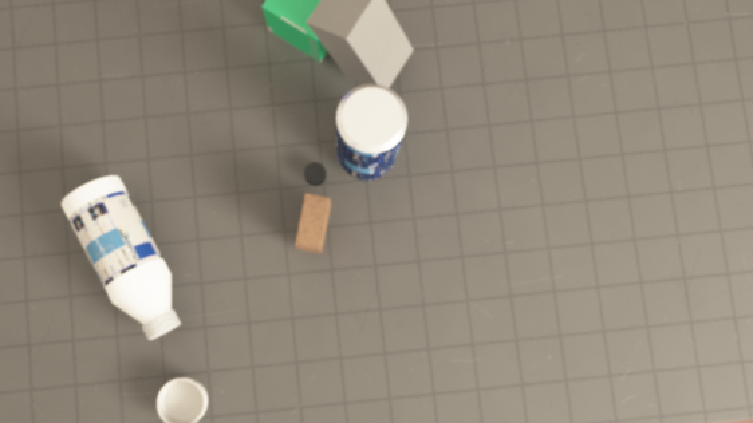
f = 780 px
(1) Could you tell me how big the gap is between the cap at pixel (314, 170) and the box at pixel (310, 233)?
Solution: 15 millimetres.
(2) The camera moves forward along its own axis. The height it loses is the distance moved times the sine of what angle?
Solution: 83°.
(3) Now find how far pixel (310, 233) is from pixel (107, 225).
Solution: 170 millimetres.
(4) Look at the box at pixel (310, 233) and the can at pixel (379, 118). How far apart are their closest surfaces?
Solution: 33 millimetres.
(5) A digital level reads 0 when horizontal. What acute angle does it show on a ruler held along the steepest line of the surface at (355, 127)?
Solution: 0°.
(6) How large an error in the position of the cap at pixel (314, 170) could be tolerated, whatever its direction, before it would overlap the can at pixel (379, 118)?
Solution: 15 millimetres.
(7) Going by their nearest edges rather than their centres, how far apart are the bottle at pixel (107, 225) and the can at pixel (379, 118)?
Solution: 177 millimetres.
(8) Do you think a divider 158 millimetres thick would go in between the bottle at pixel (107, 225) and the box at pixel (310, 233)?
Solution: No.
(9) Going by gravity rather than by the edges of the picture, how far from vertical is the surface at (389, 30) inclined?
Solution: 27°.
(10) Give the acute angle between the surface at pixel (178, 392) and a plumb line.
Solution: 90°.
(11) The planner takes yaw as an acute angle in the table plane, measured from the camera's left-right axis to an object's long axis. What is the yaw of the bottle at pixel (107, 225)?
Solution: 60°.
